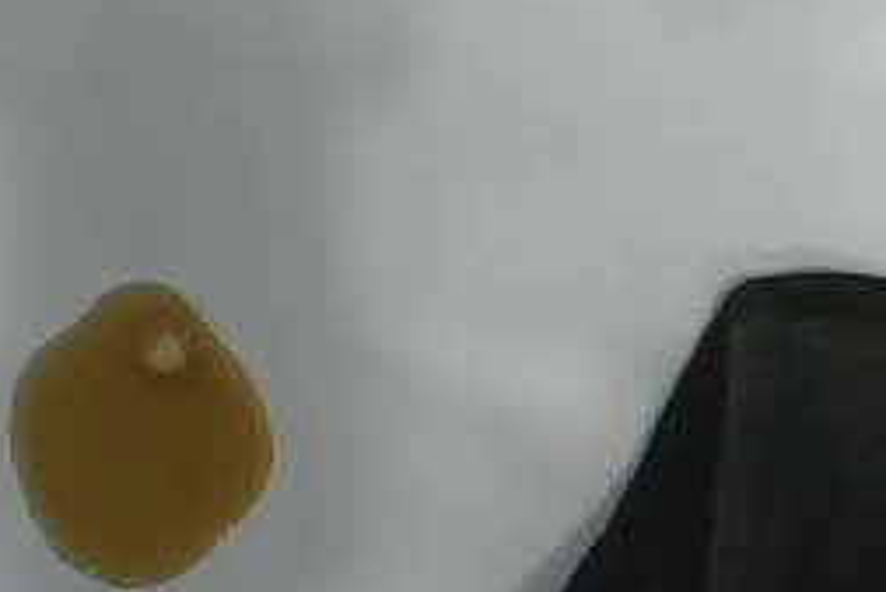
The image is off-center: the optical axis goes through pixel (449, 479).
What would the coordinates of the stain be in the camera's reference frame (x right, y down, z forward), in centimetres? (-4.7, -0.8, 27.5)
